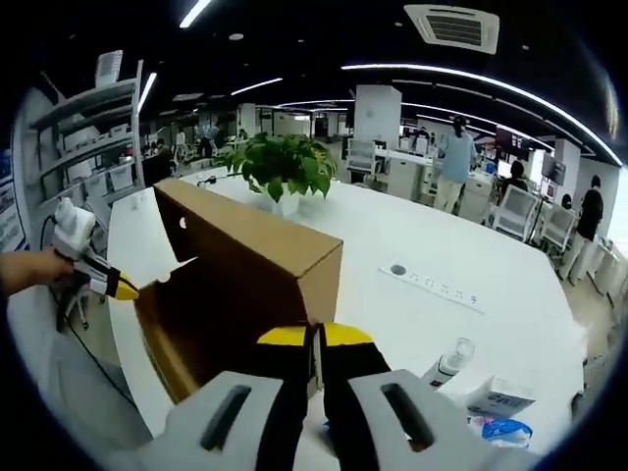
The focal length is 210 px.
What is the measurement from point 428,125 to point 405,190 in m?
3.912

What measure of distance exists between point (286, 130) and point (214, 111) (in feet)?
8.000

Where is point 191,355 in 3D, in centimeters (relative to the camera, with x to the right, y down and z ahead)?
(-19.9, 20.0, 24.6)

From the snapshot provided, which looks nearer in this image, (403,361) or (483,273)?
(403,361)

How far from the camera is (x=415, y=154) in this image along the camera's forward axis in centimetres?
437.0

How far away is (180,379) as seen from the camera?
19.9 cm

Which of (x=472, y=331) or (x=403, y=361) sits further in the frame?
(x=472, y=331)

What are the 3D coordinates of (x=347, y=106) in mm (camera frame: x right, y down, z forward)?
(967, -3715, 5262)

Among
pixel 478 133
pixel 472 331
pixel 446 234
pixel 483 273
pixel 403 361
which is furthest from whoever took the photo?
pixel 478 133

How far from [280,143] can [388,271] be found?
1.502ft

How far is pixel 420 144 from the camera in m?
4.338

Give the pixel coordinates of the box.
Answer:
[246, 285]

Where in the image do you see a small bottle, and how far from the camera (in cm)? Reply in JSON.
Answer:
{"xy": [448, 361], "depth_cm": 16.5}

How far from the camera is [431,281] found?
0.431 metres

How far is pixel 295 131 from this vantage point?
5829mm

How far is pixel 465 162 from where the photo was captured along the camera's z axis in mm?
1914

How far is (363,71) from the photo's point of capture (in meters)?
3.818

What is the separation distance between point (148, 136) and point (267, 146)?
639.6cm

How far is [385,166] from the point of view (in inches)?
133.25
